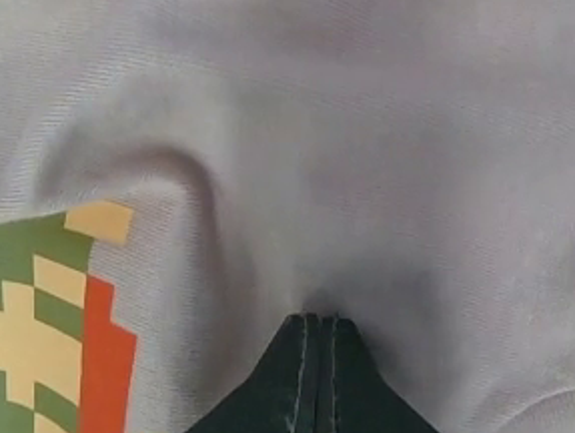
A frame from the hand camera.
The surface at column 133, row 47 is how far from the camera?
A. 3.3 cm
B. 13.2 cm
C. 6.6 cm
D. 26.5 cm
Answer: B
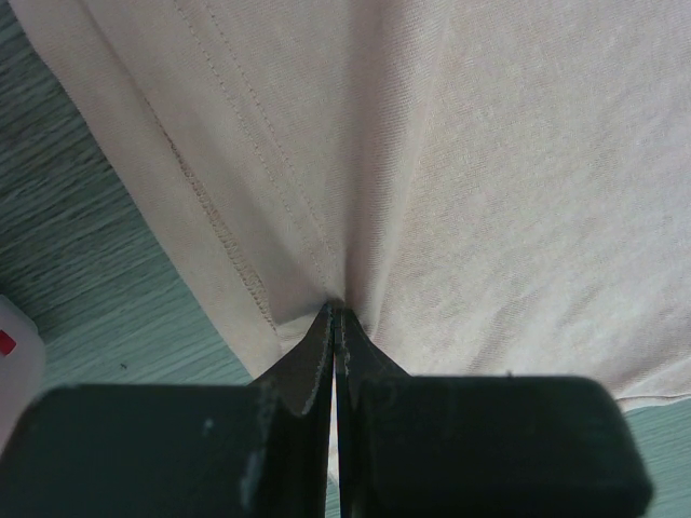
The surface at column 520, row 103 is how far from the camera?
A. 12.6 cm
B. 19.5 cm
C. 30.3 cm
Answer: A
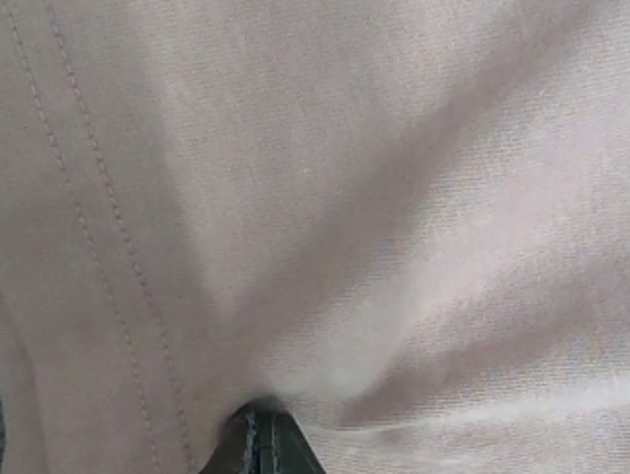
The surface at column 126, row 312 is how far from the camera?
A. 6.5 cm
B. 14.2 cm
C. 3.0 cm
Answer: B
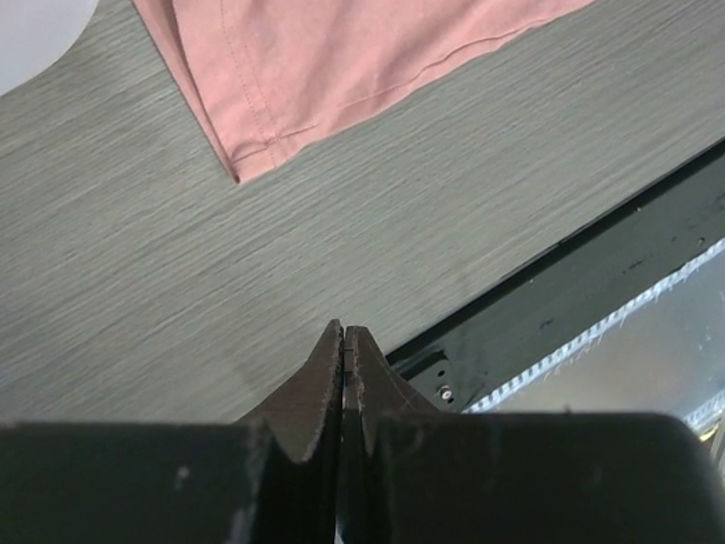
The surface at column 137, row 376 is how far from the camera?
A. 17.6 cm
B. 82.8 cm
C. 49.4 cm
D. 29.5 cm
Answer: D
